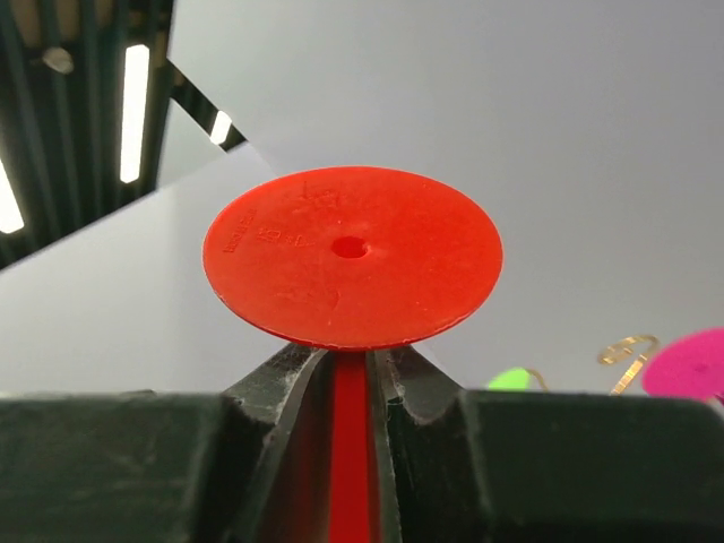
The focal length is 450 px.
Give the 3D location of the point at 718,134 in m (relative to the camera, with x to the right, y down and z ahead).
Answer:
(0.398, -0.148, 0.486)

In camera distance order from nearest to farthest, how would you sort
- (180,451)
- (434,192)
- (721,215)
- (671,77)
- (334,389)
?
(180,451), (334,389), (434,192), (671,77), (721,215)

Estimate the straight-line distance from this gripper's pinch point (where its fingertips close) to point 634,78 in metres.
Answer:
0.534

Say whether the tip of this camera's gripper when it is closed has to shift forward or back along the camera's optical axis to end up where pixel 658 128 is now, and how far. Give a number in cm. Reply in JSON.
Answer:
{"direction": "forward", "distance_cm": 36.9}

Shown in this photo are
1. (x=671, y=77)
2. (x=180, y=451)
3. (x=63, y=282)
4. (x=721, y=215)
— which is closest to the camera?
(x=180, y=451)

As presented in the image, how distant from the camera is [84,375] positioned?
75.3cm

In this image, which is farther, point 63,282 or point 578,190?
point 63,282

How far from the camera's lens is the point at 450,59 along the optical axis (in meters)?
0.620

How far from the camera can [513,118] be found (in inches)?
24.30

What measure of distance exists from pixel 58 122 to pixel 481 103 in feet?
8.142

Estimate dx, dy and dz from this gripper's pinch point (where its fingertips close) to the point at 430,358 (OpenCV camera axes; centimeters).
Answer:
(17.4, 19.7, 92.1)

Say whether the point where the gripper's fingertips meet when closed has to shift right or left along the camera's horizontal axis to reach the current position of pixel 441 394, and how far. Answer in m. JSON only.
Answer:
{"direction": "right", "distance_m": 0.018}

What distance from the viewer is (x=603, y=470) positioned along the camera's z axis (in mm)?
30

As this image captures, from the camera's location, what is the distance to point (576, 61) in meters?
0.532

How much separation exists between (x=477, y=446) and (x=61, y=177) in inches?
130.51

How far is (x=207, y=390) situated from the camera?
812mm

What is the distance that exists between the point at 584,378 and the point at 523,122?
0.483 metres

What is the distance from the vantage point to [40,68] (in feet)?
6.303

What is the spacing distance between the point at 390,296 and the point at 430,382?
2.1cm

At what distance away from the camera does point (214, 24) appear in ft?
2.896

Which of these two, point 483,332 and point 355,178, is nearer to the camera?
point 355,178

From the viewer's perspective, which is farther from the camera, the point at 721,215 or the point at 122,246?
the point at 122,246

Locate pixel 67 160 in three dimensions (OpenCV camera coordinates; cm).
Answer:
(-173.6, -64.4, 261.4)

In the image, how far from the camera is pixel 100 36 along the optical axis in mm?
1983

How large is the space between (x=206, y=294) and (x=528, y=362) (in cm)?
65.2

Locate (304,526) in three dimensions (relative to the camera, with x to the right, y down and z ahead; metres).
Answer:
(-0.009, 0.045, 0.076)

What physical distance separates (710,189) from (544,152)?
0.649 ft
